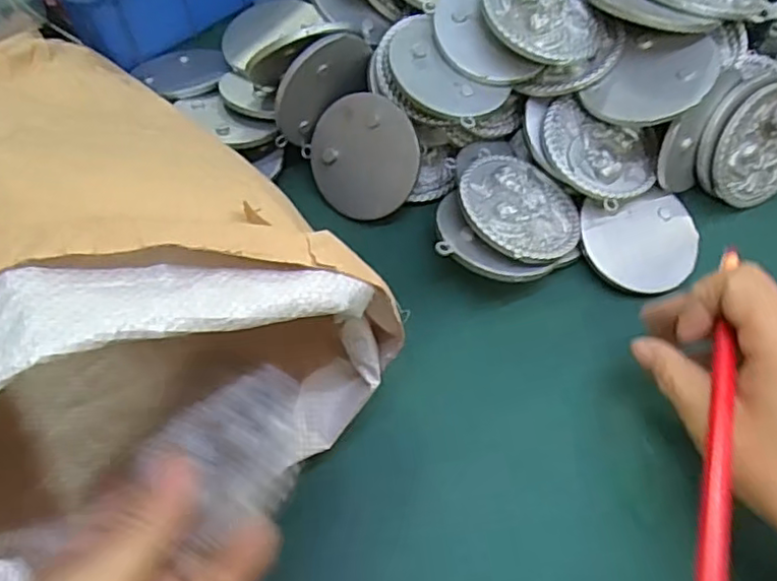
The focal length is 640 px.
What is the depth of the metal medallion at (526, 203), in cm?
36.5
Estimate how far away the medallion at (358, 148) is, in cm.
39.3
